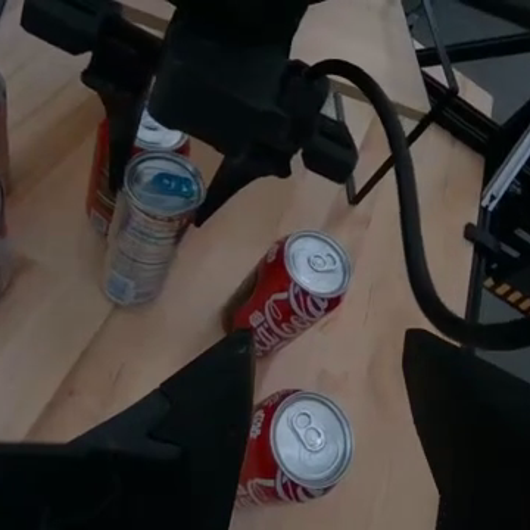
How far is the blue-tab can laterally from where the fingertips are in centimetres?
Answer: 9.4 centimetres to the left
Guess how far the blue-tab can is from the lens. [centimetres]
Answer: 28.9 centimetres
